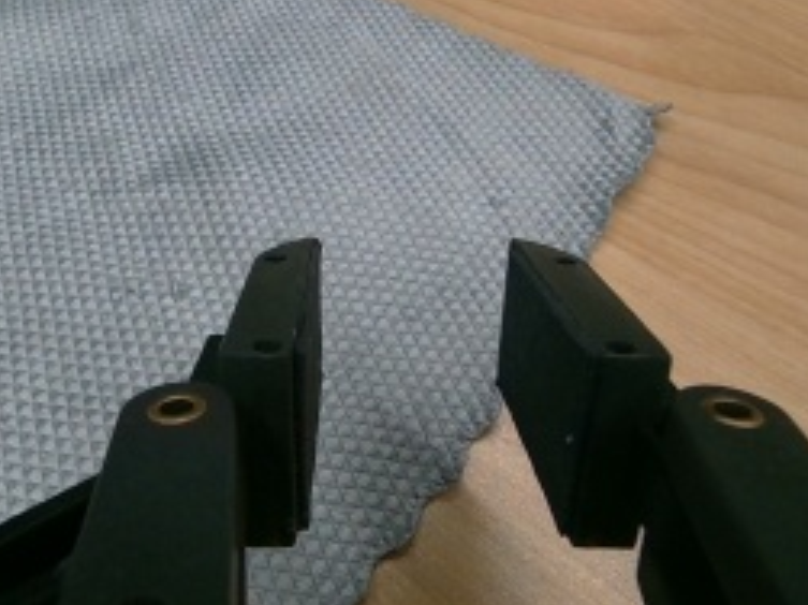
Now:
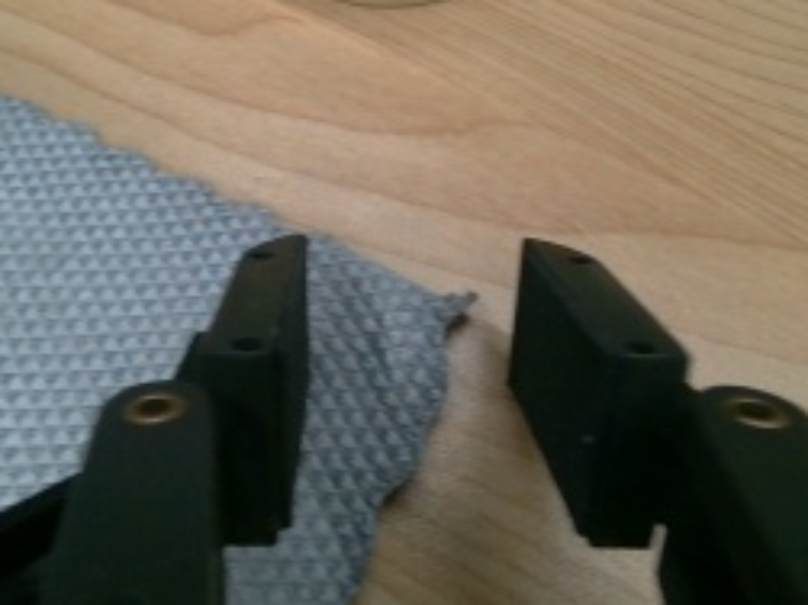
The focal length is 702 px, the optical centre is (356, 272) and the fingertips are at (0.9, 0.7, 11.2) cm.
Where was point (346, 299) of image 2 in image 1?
[586, 102]
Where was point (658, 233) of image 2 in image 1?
[791, 98]
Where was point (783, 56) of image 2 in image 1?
out of view
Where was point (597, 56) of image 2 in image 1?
[749, 4]
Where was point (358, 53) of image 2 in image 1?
out of view
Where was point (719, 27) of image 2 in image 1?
out of view
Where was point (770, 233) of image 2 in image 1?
out of view
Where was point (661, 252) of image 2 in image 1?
[792, 108]
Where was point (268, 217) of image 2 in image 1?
[531, 60]
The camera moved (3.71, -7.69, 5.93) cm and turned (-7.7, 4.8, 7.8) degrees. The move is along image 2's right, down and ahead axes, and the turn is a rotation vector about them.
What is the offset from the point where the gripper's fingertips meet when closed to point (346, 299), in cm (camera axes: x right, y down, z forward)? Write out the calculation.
In image 1: (586, 102)
Lens distortion: small
With the camera's turn undone = (586, 102) rotated by (7.7, -4.8, -7.8) degrees = (499, -23)
Disparity in y = -23 - 299 = -322 px
Pixels from centre = -23 - 272 = -295 px
Depth = (focal length * move down - pixels from centre * move ahead) / disparity = (702 * (-7.69) - (-295) * 5.93) / (-322) = (-5398.38 - (-1749.35)) / (-322) = -3649.03 / (-322) = 11.3 cm
Right of the camera = (x - centre x) * depth / focal length = (346 - 356) * 11.3 / 702 = -0.2 cm
Down from the camera = (y - centre y) * depth / focal length = (299 - 272) * 11.3 / 702 = 0.4 cm
Offset = (right, down, depth) - fingertips = (-0.2, 0.4, 11.3) - (0.9, 0.7, 11.2) = (-1.1, -0.3, 0.1) cm
If I closed now, would that point be between the fingertips? yes
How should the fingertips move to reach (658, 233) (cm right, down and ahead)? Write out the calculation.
In image 1: (791, 98)
Lens distortion: small
With the camera's turn undone = (791, 98) rotated by (7.7, -4.8, -7.8) degrees = (699, -50)
Disparity in y = -50 - 233 = -283 px
Pixels from centre = -50 - 272 = -322 px
Depth = (focal length * move down - pixels from centre * move ahead) / disparity = (702 * (-7.69) - (-322) * 5.93) / (-283) = (-5398.38 - (-1909.46)) / (-283) = -3488.92 / (-283) = 12.3 cm
Right of the camera = (x - centre x) * depth / focal length = (658 - 356) * 12.3 / 702 = 5.3 cm
Down from the camera = (y - centre y) * depth / focal length = (233 - 272) * 12.3 / 702 = -0.7 cm
Offset = (right, down, depth) - fingertips = (5.3, -0.7, 12.3) - (0.9, 0.7, 11.2) = (4.4, -1.4, 1.1) cm
If I closed now, would that point be between the fingertips? maybe
